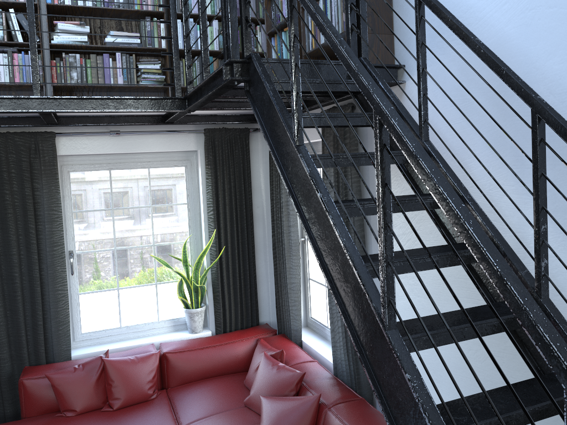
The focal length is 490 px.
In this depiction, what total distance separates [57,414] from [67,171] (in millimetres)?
1825

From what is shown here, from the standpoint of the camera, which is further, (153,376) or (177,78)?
(153,376)

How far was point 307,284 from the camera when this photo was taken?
4.23m

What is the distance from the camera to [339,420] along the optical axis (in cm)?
275

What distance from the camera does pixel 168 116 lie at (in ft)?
13.2

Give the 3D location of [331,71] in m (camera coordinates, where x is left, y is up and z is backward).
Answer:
(-0.24, 0.59, -2.38)

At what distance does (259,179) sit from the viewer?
4.49 m

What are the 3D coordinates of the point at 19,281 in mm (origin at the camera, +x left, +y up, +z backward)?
(1981, -668, -3677)

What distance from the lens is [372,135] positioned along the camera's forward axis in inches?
114

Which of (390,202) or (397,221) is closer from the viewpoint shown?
(390,202)

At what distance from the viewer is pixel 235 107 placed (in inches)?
135

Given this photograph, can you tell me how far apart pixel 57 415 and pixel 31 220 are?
1406 millimetres

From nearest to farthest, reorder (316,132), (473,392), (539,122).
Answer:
(539,122) → (473,392) → (316,132)

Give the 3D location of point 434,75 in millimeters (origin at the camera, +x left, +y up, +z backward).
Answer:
(-724, 563, -2353)

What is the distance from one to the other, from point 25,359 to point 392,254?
11.4 feet

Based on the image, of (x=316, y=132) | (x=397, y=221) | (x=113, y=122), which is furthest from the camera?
(x=113, y=122)

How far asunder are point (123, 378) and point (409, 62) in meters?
2.85

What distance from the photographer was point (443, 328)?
4.61 ft

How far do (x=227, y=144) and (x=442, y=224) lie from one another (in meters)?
2.64

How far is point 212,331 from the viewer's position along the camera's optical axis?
4.37 m

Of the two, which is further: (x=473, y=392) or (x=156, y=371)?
(x=156, y=371)

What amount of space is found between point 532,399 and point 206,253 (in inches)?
119

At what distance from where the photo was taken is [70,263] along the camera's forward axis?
3981mm
